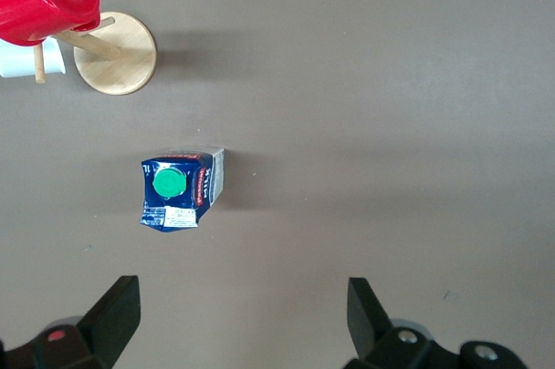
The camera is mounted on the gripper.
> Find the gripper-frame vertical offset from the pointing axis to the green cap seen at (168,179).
It's 27 millimeters up.
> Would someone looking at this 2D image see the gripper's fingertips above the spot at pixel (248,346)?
Yes.
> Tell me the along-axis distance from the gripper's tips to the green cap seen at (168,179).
222 millimeters more.
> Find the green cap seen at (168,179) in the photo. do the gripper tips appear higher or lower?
The gripper tips are lower in the photo.
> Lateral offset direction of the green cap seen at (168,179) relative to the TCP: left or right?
Left, I think.
